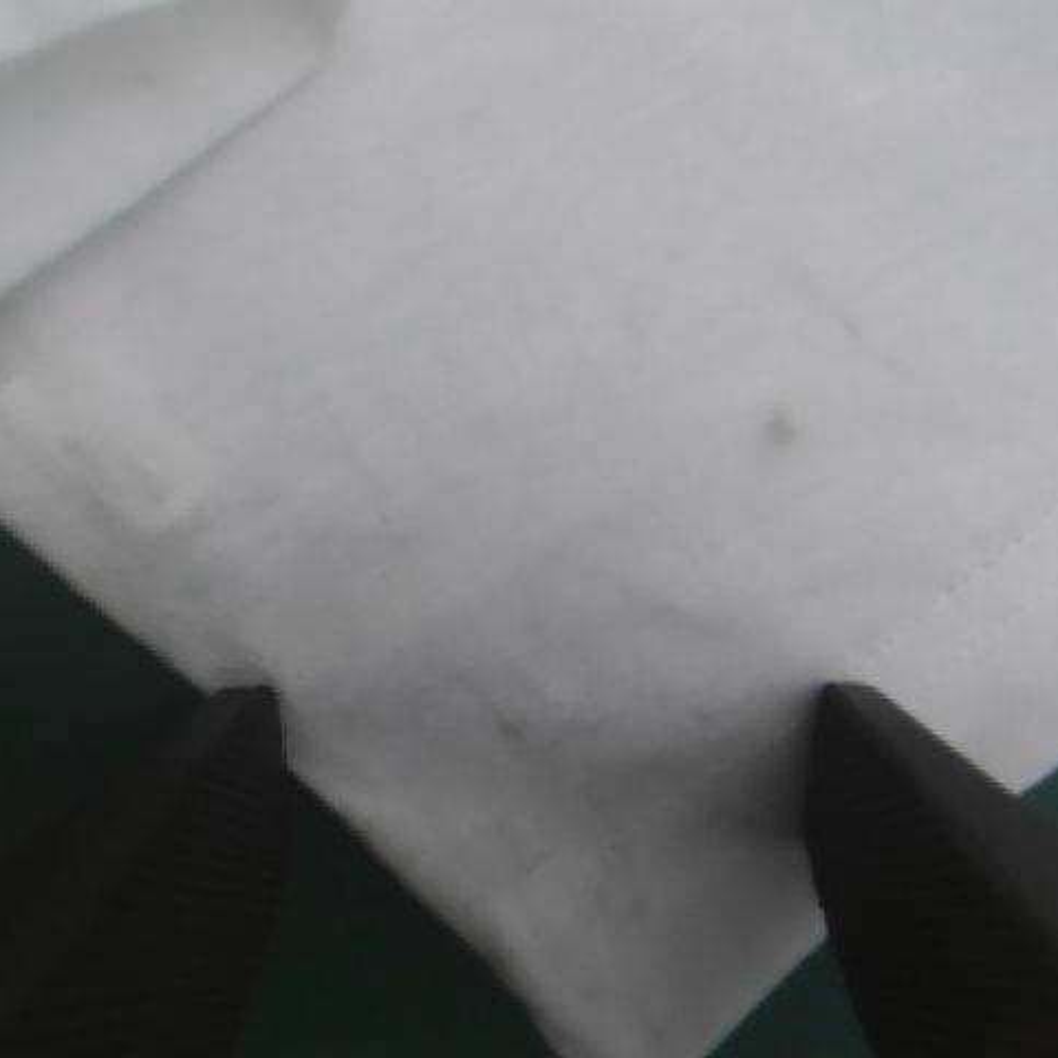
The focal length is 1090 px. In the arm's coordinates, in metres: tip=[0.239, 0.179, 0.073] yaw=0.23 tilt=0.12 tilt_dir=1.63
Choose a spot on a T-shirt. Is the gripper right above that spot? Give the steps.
T-shirt: pixel (591, 549)
Going straight down, the gripper lands at: (536, 764)
Error right in the image ≈ 0.006 m
Error up in the image ≈ 0.025 m
Image right, in the arm's axes = (cos(yaw), sin(yaw)) = (cos(0.23), sin(0.23)) = (0.974, 0.228)
Image up, in the arm's axes = (-sin(yaw), cos(yaw)) = (-0.228, 0.974)
Move = error right × image right + error up × image up = 0.006 × (0.974, 0.228) + 0.025 × (-0.228, 0.974) = (0.000, 0.026) m
Target = tip + move = (0.239, 0.179) + (0.000, 0.026) = (0.239, 0.205) m
Length of the move = √(0.000² + 0.026²) = 0.026 m
Lined up (within 0.02 m)? 0.026 ≥ 0.02, so no
